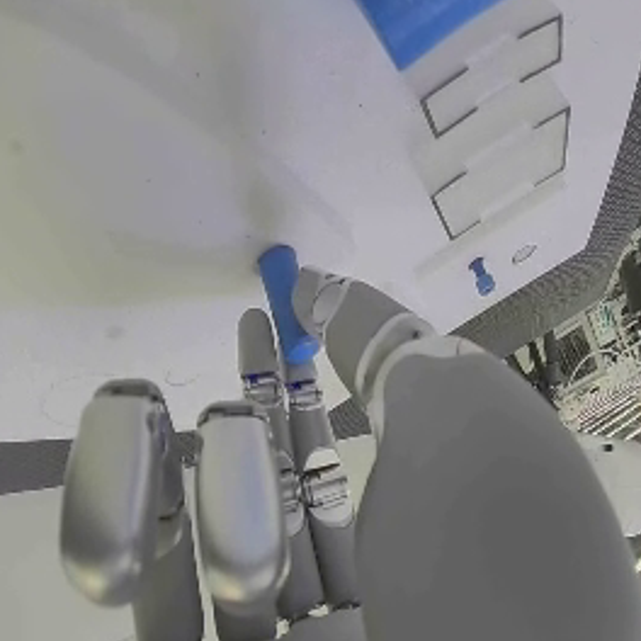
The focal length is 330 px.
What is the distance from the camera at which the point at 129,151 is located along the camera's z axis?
8.9 cm

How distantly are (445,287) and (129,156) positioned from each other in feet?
0.70

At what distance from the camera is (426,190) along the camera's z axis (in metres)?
0.14

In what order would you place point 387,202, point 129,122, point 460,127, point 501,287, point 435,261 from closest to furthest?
1. point 129,122
2. point 460,127
3. point 387,202
4. point 435,261
5. point 501,287

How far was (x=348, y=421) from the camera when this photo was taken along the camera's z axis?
509 mm

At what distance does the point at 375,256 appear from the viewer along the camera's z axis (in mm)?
178

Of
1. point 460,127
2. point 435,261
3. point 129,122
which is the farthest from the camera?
point 435,261

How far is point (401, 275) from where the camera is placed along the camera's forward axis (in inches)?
8.07

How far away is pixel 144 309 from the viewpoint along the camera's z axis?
145 millimetres

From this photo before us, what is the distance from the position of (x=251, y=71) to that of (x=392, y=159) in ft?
0.20

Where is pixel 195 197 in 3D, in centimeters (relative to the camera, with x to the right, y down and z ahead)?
(-4.4, -3.5, 11.2)

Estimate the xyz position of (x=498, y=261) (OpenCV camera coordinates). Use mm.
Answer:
(133, -41, 226)

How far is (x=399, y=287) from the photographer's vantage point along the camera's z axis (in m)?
0.22

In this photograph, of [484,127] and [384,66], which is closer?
[384,66]

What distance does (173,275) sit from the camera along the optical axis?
13.6 centimetres

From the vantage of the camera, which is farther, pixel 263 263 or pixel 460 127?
pixel 263 263

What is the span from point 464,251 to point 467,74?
0.12 meters

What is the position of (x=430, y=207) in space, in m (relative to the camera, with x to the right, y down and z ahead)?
(0.052, -0.046, 0.154)

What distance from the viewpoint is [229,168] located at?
0.11 meters

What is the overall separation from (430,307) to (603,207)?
0.18 meters

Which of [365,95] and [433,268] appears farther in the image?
[433,268]

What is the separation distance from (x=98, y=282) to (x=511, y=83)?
0.549 feet

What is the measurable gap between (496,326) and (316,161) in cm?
36.6
